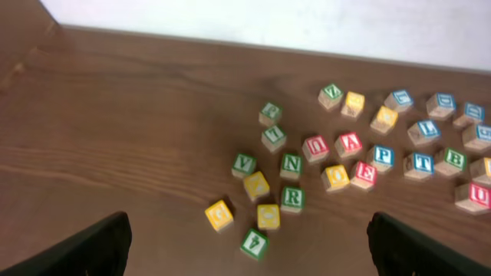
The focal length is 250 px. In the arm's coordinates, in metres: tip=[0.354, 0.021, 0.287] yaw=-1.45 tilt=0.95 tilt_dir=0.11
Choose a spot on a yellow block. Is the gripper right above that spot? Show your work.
Yellow block: at (268, 210)
Going straight down, the gripper lands at: (242, 260)
Gap right in the picture ≈ 0.037 m
Gap up in the picture ≈ 0.063 m
Picture right, in the arm's axes = (cos(yaw), sin(yaw)) = (cos(-1.45), sin(-1.45)) = (0.121, -0.993)
Picture up, in the arm's axes = (-sin(yaw), cos(yaw)) = (0.993, 0.121)
Move = gap right × picture right + gap up × picture up = 0.037 × (0.121, -0.993) + 0.063 × (0.993, 0.121) = (0.067, -0.029) m
Goal = tip + move = (0.354, 0.021) + (0.067, -0.029) = (0.421, -0.008) m
Distance to move = √(0.067² + (-0.029)²) = 0.073 m
Lined up (within 0.02 m)? 0.073 ≥ 0.02, so no
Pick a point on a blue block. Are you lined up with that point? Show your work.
Blue block: at (423, 160)
Going straight down, the gripper lands at: (242, 260)
Gap right in the picture ≈ 0.284 m
Gap up in the picture ≈ 0.142 m
Picture right, in the arm's axes = (cos(yaw), sin(yaw)) = (cos(-1.45), sin(-1.45)) = (0.121, -0.993)
Picture up, in the arm's axes = (-sin(yaw), cos(yaw)) = (0.993, 0.121)
Move = gap right × picture right + gap up × picture up = 0.284 × (0.121, -0.993) + 0.142 × (0.993, 0.121) = (0.175, -0.265) m
Goal = tip + move = (0.354, 0.021) + (0.175, -0.265) = (0.529, -0.244) m
Distance to move = √(0.175² + (-0.265)²) = 0.318 m
Lined up (within 0.02 m)? 0.318 ≥ 0.02, so no
